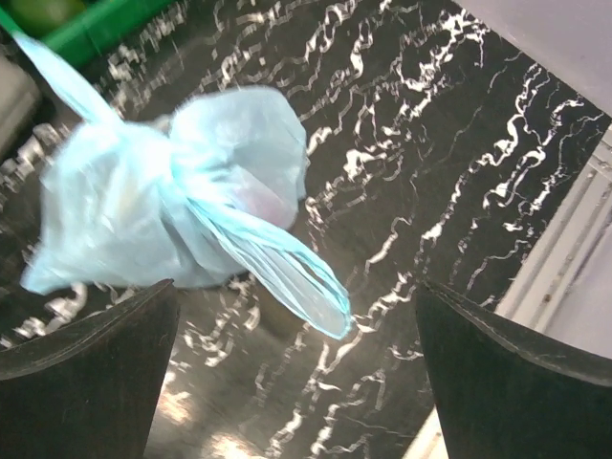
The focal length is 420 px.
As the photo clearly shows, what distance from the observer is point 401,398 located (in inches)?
17.51

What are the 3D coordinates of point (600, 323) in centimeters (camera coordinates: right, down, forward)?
(32.7, 10.5, 45.9)

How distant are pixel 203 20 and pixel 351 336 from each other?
42.9 cm

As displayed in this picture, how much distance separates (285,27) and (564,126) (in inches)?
15.51

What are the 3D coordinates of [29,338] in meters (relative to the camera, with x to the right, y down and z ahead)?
(-0.280, 0.110, 0.411)

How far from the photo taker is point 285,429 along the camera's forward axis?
0.42m

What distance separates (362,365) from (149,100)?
391mm

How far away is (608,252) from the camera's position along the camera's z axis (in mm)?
533

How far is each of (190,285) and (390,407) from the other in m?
0.25

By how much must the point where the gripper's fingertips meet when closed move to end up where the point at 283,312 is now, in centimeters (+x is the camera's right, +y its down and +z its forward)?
(-2.1, 6.9, 30.2)

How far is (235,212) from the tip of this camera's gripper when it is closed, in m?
0.20

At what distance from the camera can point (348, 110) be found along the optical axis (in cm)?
52.0

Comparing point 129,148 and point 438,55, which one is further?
point 438,55

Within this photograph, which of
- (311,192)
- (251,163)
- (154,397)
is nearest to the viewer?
(154,397)

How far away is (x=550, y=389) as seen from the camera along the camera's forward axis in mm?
69

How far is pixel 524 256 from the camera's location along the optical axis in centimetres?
50.2

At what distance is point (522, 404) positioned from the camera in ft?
0.25

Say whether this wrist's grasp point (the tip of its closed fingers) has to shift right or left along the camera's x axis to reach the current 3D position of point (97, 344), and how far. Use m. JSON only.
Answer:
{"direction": "left", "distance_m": 0.042}

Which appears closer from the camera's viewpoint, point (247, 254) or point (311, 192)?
point (247, 254)

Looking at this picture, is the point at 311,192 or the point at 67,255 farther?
the point at 311,192

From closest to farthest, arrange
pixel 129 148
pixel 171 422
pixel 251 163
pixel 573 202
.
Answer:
1. pixel 129 148
2. pixel 251 163
3. pixel 171 422
4. pixel 573 202

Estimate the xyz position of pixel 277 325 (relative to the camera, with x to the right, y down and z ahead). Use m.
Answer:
(-0.031, 0.104, 0.447)

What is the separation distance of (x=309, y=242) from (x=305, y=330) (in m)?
0.10

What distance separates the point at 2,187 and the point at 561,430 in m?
0.54

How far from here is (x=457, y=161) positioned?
52.2 cm

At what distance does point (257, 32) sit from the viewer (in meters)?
0.53

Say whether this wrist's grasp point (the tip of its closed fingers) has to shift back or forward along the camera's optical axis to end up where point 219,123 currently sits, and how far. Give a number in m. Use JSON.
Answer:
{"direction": "forward", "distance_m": 0.205}
